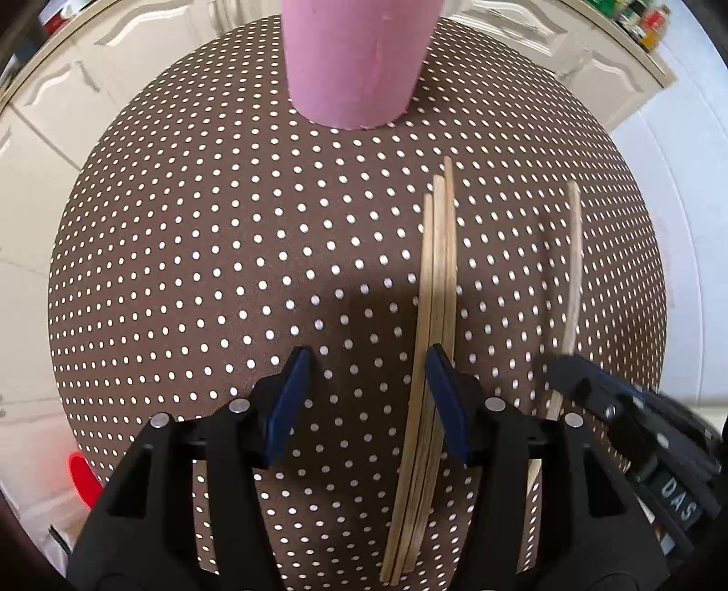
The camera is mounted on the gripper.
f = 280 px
Check which of the spot at pixel (136, 295) and the spot at pixel (517, 166) is farther from the camera.
spot at pixel (517, 166)
Tell me the distance from the viewpoint to the dotted bench near (182, 273). (Unit: meters) Just the number.
0.101
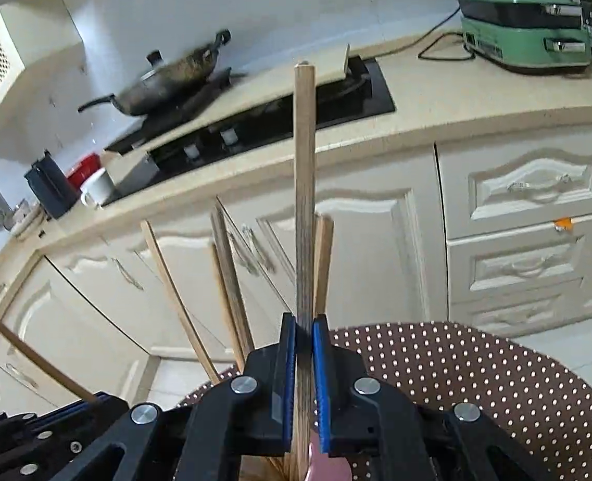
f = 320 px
Check which of the spot at pixel (446, 109) and the round dotted table near (484, 398) is farther from the camera.
spot at pixel (446, 109)
Tell me the distance from the viewpoint to the spot at pixel (45, 279). (Unit: meters) Just the number.
0.852
